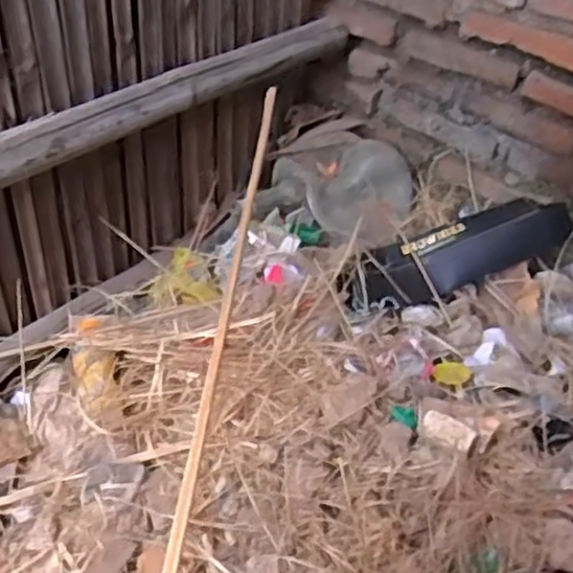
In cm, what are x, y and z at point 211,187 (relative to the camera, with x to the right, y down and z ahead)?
(-13.5, -17.8, 136.1)

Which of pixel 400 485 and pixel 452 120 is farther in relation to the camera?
pixel 452 120

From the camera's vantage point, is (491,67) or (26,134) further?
(491,67)

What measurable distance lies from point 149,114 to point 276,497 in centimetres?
54.8

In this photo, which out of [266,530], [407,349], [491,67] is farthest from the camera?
[491,67]

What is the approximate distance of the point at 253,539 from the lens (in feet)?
2.957

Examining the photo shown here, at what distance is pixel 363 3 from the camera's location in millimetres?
1401

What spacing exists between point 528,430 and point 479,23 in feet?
2.200

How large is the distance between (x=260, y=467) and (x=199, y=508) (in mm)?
99

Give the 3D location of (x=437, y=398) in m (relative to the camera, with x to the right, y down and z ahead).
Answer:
(0.211, 0.158, 1.065)

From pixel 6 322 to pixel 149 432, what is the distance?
0.271m

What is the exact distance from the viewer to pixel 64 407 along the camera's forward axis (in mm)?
1019

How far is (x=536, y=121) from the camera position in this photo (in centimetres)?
127.8

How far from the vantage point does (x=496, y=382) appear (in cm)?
111.7

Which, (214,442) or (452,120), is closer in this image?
(214,442)

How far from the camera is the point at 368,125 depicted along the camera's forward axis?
1491 millimetres

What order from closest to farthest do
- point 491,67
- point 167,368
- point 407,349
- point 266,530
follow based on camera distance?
point 266,530, point 167,368, point 407,349, point 491,67

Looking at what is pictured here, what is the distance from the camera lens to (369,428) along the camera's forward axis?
3.342 feet

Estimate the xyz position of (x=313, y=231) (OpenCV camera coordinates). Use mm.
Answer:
(46, -96, 1338)

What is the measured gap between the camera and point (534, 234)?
4.077 feet

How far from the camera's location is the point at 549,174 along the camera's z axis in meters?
1.306

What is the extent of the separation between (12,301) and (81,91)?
0.312 m

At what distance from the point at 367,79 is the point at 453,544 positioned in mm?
911
